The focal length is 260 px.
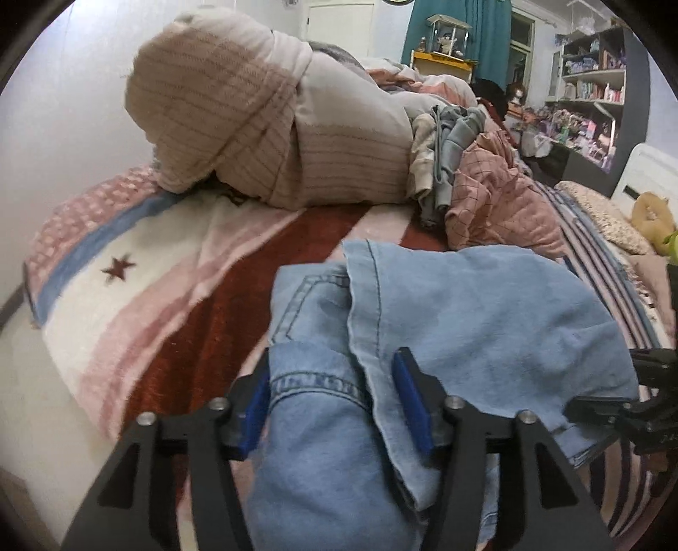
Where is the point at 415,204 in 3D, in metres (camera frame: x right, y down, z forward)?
(0.126, -0.129, 0.387)

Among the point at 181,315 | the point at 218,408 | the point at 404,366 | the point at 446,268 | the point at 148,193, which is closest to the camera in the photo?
the point at 218,408

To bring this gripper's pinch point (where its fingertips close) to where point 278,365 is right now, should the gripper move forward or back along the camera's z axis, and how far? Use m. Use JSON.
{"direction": "back", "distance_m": 0.033}

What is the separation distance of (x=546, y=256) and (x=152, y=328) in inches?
21.23

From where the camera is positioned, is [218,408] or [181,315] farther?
[181,315]

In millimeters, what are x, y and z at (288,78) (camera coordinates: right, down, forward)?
(-54, -231, 219)

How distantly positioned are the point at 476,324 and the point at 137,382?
0.22m

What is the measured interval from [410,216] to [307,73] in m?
0.24

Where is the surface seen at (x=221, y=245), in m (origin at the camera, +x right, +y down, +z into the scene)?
(-0.122, -0.043, 0.255)

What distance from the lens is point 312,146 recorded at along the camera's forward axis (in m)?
0.27

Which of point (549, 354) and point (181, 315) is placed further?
point (181, 315)

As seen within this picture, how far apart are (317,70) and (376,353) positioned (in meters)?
0.32

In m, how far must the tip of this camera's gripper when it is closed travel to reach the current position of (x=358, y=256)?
0.05

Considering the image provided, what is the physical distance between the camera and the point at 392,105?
0.924 ft

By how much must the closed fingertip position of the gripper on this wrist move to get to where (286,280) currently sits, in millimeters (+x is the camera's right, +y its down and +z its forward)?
(-27, -37, 10)

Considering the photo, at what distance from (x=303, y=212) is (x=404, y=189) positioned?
0.479 ft

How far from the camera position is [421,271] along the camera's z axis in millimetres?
146

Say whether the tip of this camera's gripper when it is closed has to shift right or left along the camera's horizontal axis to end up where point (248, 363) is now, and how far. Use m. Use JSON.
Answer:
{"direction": "left", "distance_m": 0.058}

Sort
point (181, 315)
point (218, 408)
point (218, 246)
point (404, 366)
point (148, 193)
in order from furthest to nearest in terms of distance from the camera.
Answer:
1. point (148, 193)
2. point (218, 246)
3. point (181, 315)
4. point (404, 366)
5. point (218, 408)

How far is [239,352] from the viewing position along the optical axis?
16.7 centimetres

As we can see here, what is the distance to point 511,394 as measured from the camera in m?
0.11

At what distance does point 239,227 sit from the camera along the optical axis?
0.28m

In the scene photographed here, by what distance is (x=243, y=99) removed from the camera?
203 millimetres

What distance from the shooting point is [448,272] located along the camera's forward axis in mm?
157

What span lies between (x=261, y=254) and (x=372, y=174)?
18.0 centimetres

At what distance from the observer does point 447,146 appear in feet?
0.95

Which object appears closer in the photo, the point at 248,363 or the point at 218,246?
the point at 248,363
